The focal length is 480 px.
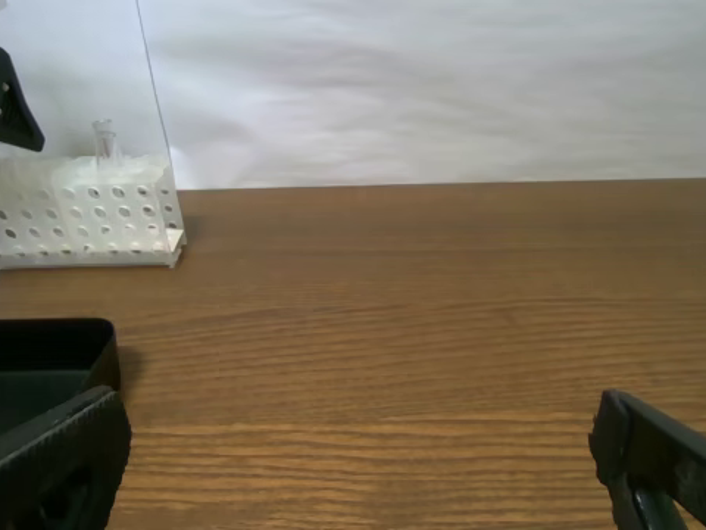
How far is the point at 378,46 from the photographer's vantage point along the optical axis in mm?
547

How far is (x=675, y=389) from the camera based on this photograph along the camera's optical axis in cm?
32.6

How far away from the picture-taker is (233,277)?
0.46 meters

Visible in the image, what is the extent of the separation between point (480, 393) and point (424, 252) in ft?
0.63

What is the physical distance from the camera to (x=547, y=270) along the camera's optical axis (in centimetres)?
45.5

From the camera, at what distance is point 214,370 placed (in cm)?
34.9

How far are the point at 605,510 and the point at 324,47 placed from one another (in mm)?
507

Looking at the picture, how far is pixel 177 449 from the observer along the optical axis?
29.2 centimetres

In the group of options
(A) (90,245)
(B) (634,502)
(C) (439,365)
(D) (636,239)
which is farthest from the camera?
(D) (636,239)

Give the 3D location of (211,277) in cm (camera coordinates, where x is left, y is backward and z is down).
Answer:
(13.4, -45.6, 1.2)

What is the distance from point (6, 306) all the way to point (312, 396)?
0.972ft

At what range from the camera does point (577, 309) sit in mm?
404

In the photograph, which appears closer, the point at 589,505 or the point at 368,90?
the point at 589,505

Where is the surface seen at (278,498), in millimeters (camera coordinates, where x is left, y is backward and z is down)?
(41, -263, 128)

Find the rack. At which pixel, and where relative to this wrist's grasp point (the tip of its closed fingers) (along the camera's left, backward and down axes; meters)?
[74, 214], offset (0.259, -0.348, -0.078)

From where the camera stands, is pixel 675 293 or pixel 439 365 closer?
pixel 439 365

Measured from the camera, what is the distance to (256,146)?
608 mm

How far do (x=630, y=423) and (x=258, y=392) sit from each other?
0.28 metres
